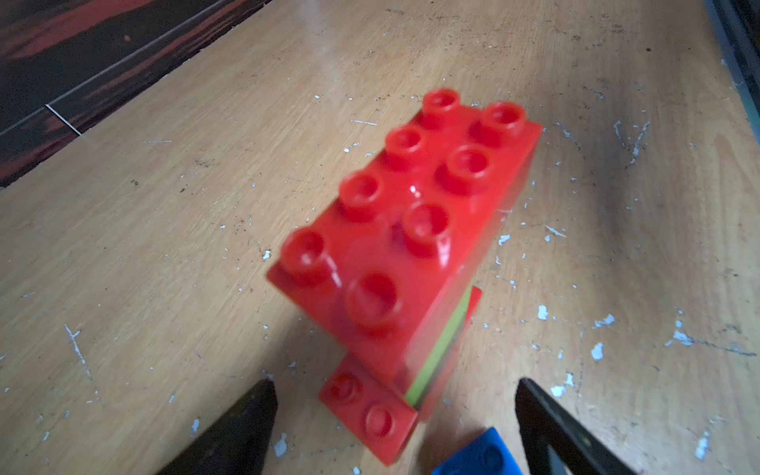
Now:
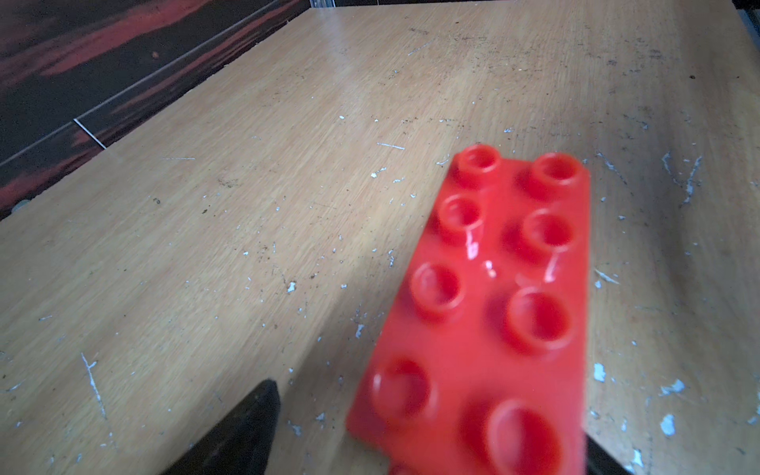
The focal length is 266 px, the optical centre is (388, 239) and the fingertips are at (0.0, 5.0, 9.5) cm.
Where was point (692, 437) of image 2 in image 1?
[617, 360]
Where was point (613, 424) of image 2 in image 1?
[551, 354]
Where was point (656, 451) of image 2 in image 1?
[585, 373]
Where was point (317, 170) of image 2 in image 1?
[292, 147]
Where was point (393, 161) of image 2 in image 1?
[365, 136]
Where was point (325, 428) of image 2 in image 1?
[296, 374]
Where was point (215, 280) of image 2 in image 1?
[193, 252]
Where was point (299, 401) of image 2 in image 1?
[273, 352]
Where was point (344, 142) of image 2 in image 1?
[319, 120]
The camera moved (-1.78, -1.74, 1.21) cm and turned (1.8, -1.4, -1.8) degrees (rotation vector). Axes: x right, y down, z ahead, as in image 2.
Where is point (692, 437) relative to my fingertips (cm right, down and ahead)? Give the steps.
Match in image 1: (617, 360)
Lens distortion: small
With the camera's turn undone = (617, 360) rotated by (-1.8, 1.4, 1.8) degrees = (628, 381)
Shift in x = 628 - 692 = -64 px
Pixels from centre = 628 - 388 = 240 px
Depth = (focal length · move right - pixels from centre · move ahead) / shift = (266 · (-1.78) - 240 · 1.21) / (-64) = (-473.48 - 290.4) / (-64) = -763.88 / (-64) = 11.9 cm
Right of the camera ≈ 13.7 cm
Down from the camera ≈ 8.4 cm
Offset = (right, down, depth) - fingertips = (13.7, 8.4, 11.9) - (0.0, 5.0, 9.5) = (13.7, 3.4, 2.4) cm
Is that point where the fingertips would close? no
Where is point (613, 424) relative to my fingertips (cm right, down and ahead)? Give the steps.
Match in image 1: (551, 354)
Lens distortion: small
With the camera's turn undone = (551, 354) rotated by (-1.8, 1.4, 1.8) degrees = (559, 371)
Shift in x = 559 - 613 = -54 px
Pixels from centre = 559 - 388 = 171 px
Depth = (focal length · move right - pixels from centre · move ahead) / shift = (266 · (-1.78) - 171 · 1.21) / (-54) = (-473.48 - 206.91) / (-54) = -680.39 / (-54) = 12.6 cm
Right of the camera ≈ 10.7 cm
Down from the camera ≈ 8.2 cm
Offset = (right, down, depth) - fingertips = (10.7, 8.2, 12.6) - (0.0, 5.0, 9.5) = (10.7, 3.2, 3.1) cm
Is that point where the fingertips would close? no
